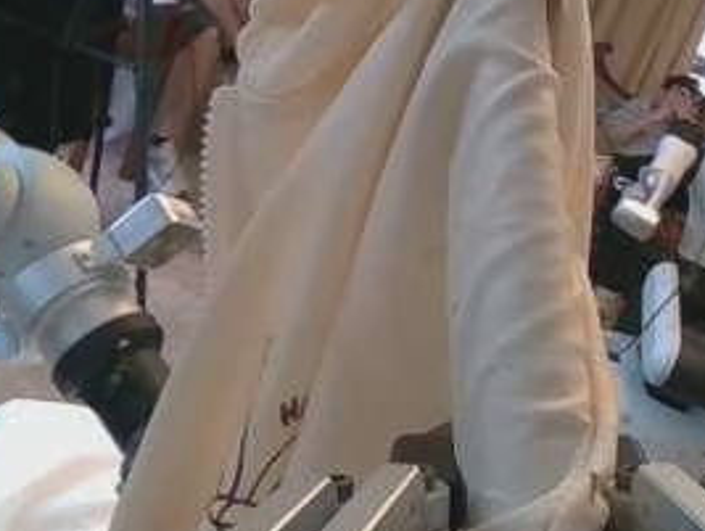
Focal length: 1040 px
### So how far away from us is the spot at pixel (x=664, y=9) in this picture? Give it in metres. Format: JSON
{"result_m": 4.76}

### the depth at the spot at pixel (x=627, y=1)? Give it in metres. Format: JSON
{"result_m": 4.77}

### Estimate the true distance between the spot at pixel (x=91, y=273) and the spot at pixel (x=6, y=33). Give it in metres. Format: JSON
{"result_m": 1.51}

### How far back from the lens is the spot at pixel (x=701, y=318)? Give it in metres. Format: JSON
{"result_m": 2.59}

### Given 1 metre, is the spot at pixel (x=6, y=33) nearer the camera than that? Format: JSON
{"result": false}

